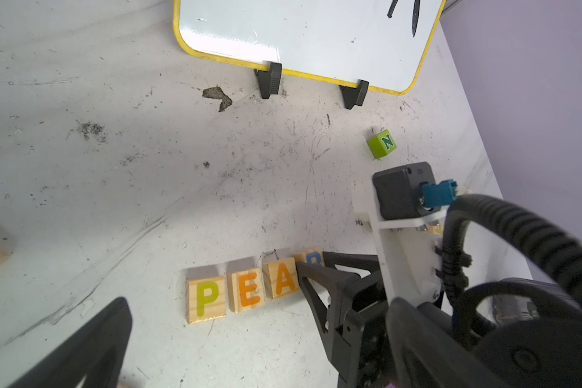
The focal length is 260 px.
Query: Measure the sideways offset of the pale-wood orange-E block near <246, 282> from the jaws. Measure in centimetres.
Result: left by 1.4
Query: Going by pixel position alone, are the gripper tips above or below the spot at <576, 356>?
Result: above
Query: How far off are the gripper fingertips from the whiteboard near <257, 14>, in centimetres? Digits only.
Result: 25.9
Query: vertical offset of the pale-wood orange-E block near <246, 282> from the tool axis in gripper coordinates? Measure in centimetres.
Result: down by 9.8
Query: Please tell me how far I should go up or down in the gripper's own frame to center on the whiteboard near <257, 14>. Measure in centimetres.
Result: up by 10.2
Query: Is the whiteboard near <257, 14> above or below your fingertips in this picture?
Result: above
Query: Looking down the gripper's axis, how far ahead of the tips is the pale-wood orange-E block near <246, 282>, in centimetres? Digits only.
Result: 9.6
